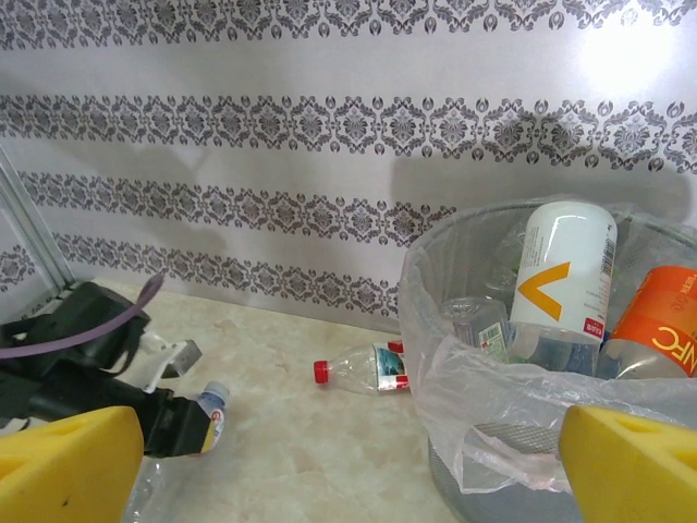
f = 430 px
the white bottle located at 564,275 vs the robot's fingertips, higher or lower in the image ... higher
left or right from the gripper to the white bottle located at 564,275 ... right
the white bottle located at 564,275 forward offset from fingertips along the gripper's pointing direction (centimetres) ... 20.9
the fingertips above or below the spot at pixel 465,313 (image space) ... below
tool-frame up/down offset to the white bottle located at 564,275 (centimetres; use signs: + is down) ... 6.9
